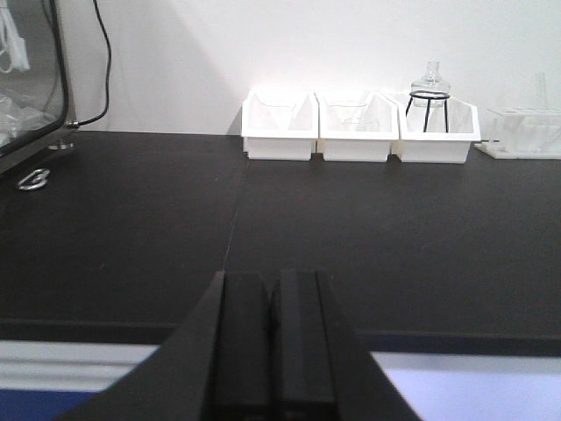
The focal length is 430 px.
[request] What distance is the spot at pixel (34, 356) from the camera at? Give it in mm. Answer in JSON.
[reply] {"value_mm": 442}
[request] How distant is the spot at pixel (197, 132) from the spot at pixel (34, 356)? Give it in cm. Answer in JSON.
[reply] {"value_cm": 73.3}
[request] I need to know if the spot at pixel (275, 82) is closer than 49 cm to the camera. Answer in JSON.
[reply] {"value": false}
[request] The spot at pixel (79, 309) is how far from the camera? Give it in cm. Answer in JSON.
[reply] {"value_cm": 43.2}
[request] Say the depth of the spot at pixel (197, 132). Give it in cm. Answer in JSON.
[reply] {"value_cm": 110.2}
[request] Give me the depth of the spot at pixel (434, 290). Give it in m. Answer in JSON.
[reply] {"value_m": 0.470}
